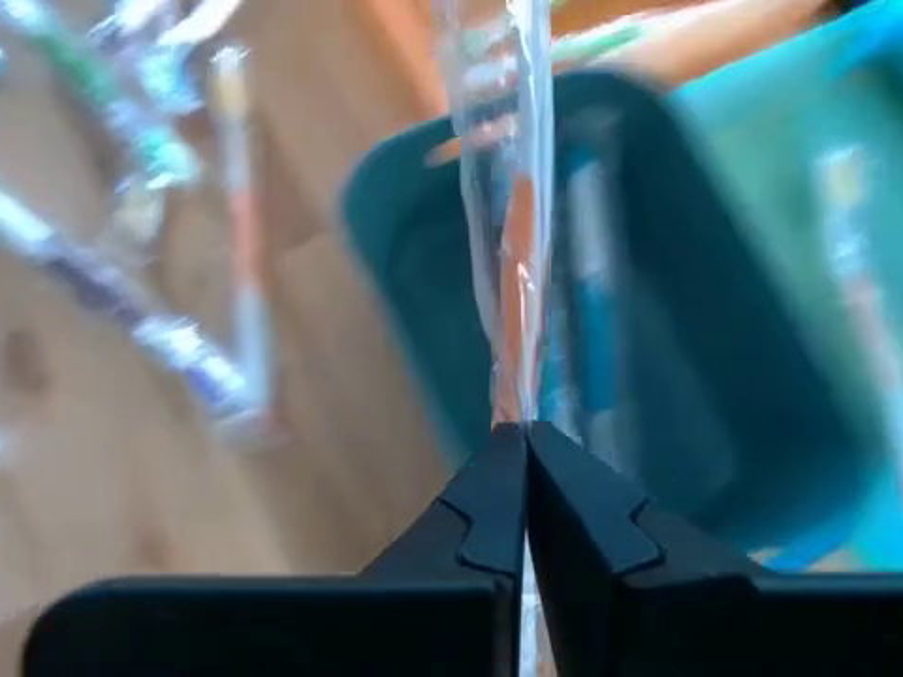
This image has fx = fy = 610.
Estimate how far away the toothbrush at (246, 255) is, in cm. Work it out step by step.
Real span ≈ 18.0 cm
Edges: (227, 48), (261, 411)
Span in pixels = √((261 − 227)² + (411 − 48)²) = 365 px
Depth = focal length × real span ÷ span in pixels = 610 × 18.0 ÷ 365 = 30.1 cm
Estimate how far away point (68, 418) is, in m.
0.270
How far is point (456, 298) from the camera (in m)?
0.295
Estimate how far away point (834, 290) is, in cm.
31.0
